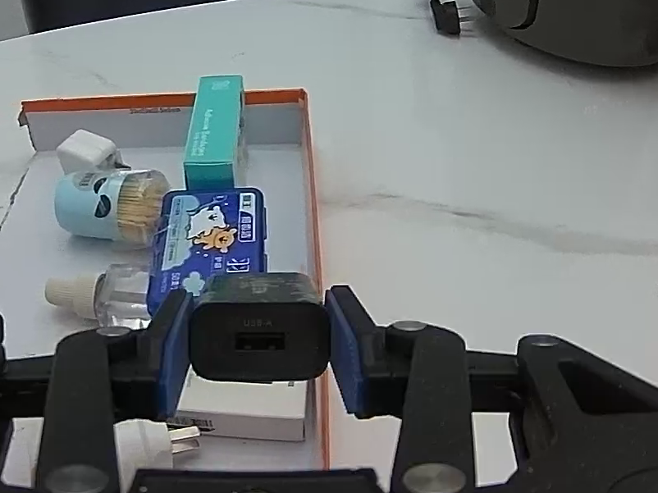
The teal box located at (212,161) has a width of 3.4 cm.
Relative to the camera, the teal box located at (212,161) sits at a depth of 35.9 cm.
